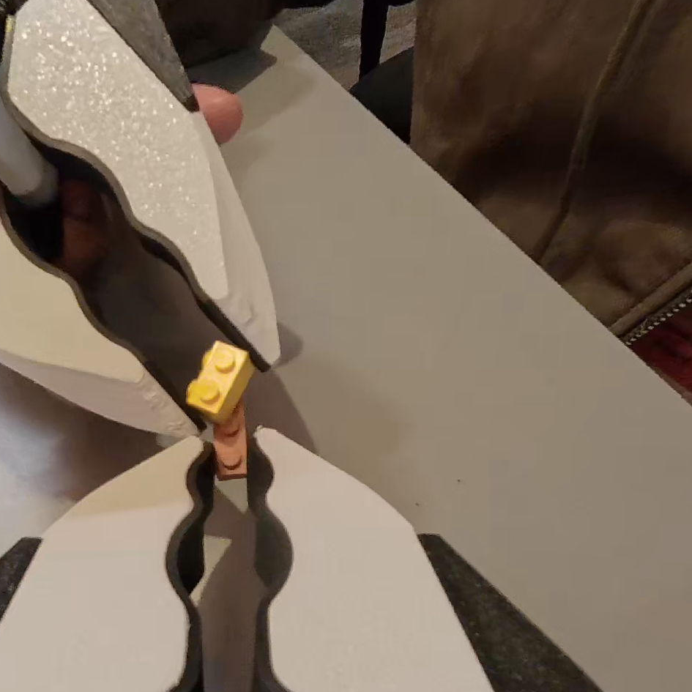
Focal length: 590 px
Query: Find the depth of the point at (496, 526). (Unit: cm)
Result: 17.4
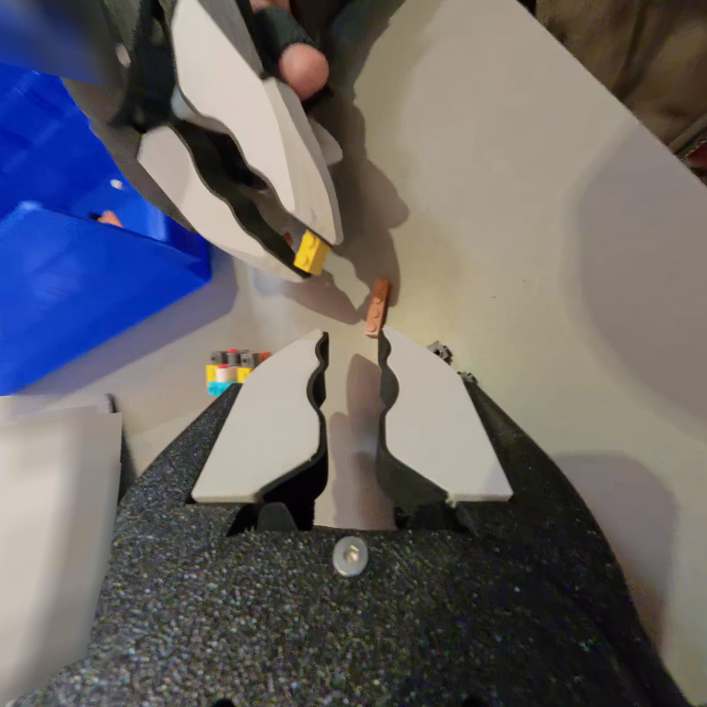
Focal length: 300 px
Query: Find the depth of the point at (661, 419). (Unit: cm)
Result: 11.6
